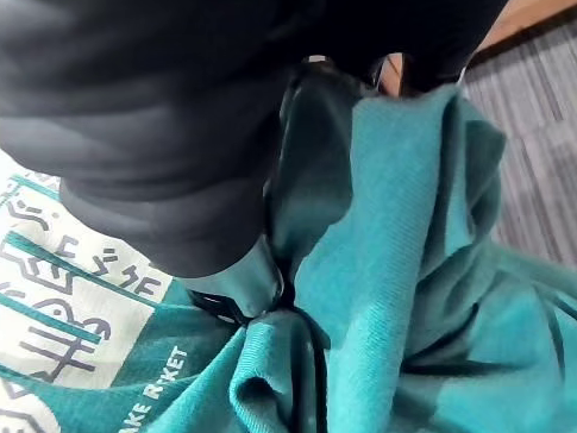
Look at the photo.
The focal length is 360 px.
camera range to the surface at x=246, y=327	0.09 metres
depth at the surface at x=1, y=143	0.06 metres
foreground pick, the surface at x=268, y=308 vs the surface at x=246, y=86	The surface at x=246, y=86
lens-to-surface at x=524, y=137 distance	0.74 metres
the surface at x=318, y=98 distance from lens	0.07 metres
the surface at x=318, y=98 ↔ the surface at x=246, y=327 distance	0.06 metres
